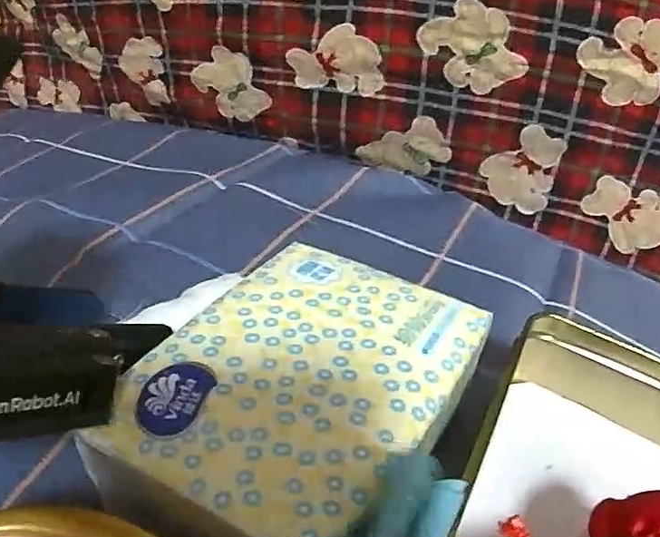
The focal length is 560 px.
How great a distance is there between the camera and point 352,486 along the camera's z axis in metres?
0.13

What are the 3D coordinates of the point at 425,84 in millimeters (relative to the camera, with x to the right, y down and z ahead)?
(67, -138, 392)

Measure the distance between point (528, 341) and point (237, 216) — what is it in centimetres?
21.1

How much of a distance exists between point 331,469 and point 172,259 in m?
0.21

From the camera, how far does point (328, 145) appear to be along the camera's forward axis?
45.6cm

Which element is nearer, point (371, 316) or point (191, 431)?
point (191, 431)

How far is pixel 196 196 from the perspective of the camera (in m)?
0.38

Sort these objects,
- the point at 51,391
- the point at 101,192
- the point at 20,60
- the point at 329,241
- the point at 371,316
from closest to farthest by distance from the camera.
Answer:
1. the point at 51,391
2. the point at 371,316
3. the point at 329,241
4. the point at 101,192
5. the point at 20,60

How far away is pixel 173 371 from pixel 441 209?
0.28 metres

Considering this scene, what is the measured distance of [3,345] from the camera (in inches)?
4.72

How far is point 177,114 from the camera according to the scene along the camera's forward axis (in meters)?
0.50

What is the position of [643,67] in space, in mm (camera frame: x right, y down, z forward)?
(204, -150, 320)

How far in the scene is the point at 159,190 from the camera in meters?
0.39

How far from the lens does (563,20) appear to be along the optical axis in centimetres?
32.7

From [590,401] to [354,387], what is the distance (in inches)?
5.11

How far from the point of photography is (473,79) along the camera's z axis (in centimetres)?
37.6

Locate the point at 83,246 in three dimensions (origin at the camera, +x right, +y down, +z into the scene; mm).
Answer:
(-148, -20, 316)

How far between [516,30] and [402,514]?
13.33 inches

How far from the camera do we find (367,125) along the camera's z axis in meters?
0.43

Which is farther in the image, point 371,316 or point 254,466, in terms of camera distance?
point 371,316

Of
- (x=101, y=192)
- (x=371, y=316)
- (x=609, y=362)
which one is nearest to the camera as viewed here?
(x=371, y=316)

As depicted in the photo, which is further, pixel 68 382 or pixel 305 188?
pixel 305 188

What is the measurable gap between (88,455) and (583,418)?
0.668 ft
